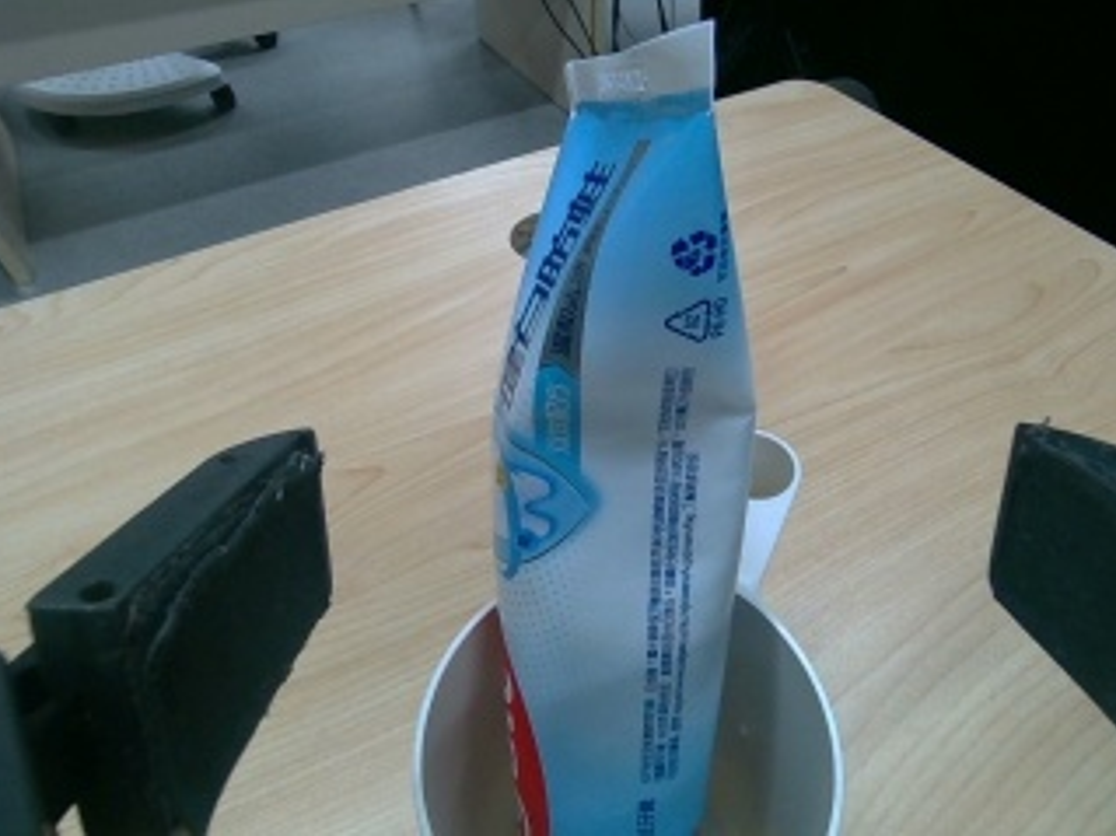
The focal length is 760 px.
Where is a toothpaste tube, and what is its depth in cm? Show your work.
Position in the image: (624, 404)
Opposite edges: (495, 430), (750, 430)
Apparent span = 750 − 495 = 255 px
Real span ≈ 4.1 cm
Depth = focal length × real span ÷ apparent span = 760 × 4.1 ÷ 255 = 12.2 cm
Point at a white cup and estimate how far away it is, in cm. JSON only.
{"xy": [778, 753], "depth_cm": 15.9}
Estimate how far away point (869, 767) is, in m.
0.220
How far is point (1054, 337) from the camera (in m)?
0.345
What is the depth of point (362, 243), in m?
0.402
